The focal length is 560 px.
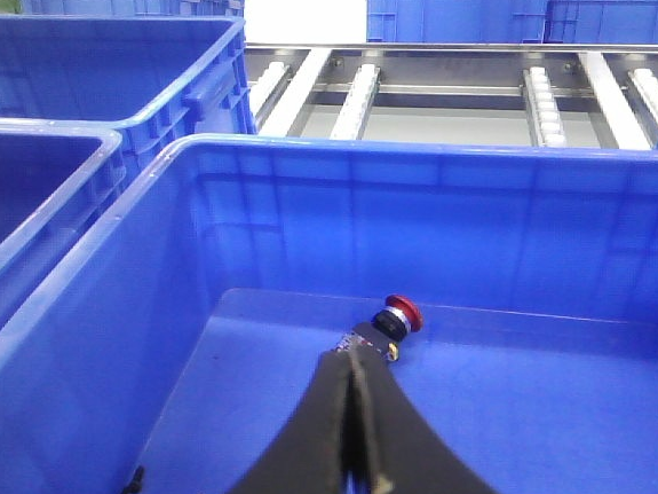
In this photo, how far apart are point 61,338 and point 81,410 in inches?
2.02

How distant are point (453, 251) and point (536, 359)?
0.358 ft

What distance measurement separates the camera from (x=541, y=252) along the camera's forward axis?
456 mm

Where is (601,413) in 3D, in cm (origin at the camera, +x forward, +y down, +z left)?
(41.8, 12.2, -20.1)

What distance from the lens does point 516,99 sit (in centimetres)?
104.1

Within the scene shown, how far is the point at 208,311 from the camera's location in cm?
51.8

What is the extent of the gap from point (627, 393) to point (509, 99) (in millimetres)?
734

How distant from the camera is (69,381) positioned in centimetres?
32.6

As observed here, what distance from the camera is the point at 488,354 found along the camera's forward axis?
468 millimetres

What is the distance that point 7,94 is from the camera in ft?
2.773

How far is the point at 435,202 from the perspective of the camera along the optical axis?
0.445 meters

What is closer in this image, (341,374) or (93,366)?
(341,374)

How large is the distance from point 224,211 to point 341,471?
43.1 cm

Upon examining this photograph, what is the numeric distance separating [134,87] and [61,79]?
0.110 meters

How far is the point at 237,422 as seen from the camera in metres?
0.430

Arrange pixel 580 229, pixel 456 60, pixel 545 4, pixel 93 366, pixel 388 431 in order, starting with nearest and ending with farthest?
pixel 388 431 < pixel 93 366 < pixel 580 229 < pixel 456 60 < pixel 545 4

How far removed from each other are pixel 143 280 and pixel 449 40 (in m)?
1.192

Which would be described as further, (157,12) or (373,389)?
(157,12)

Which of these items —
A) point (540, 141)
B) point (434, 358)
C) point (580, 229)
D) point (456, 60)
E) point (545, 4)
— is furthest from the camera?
point (545, 4)

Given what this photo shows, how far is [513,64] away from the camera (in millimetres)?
1044

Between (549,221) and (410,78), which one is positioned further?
(410,78)

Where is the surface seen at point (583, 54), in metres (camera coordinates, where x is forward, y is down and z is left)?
(1.000, -0.343, -0.454)

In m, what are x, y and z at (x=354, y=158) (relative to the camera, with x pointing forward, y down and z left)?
(0.436, -0.069, -0.020)
